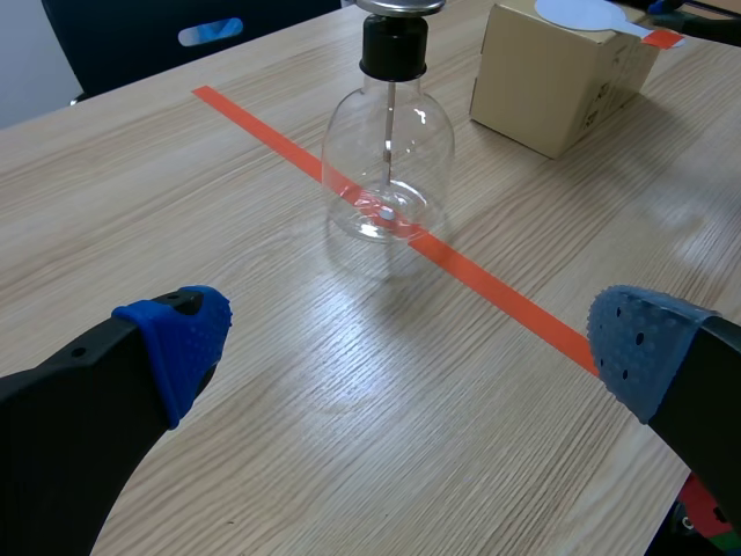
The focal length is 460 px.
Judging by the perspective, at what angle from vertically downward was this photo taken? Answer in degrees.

40

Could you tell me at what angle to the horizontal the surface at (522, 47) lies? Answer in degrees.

89

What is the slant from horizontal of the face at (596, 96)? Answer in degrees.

90

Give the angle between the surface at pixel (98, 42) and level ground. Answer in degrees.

86

